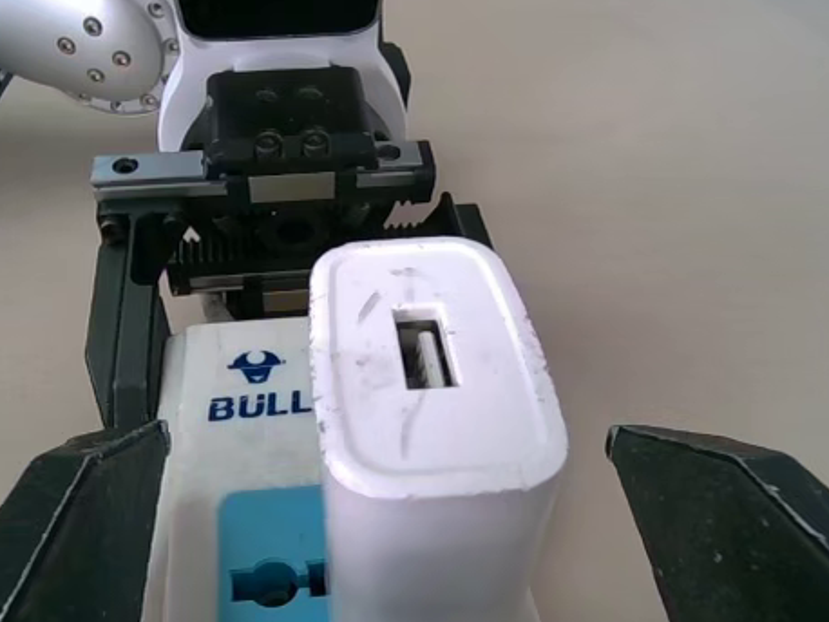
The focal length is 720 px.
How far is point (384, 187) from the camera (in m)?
0.161
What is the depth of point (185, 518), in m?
0.115
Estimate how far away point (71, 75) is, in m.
0.238
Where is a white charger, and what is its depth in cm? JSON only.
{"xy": [437, 405], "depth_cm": 8.0}
